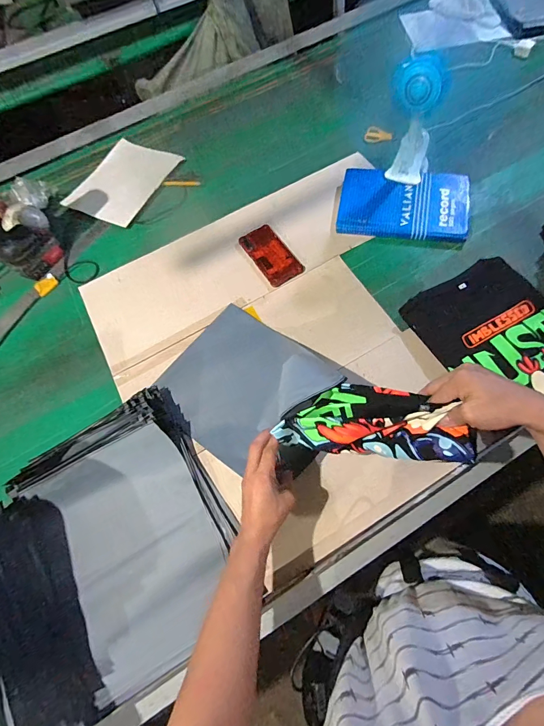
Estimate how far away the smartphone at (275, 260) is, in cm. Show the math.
Edge pixels: (252, 230), (290, 280)
True size across the view ≈ 13.8 cm
Apparent size = √((290 − 252)² + (280 − 230)²) = 63 px
Focal length ≈ 360 px
Distance = focal length × true size / apparent size = 360 × 13.8 / 63 = 78.9 cm
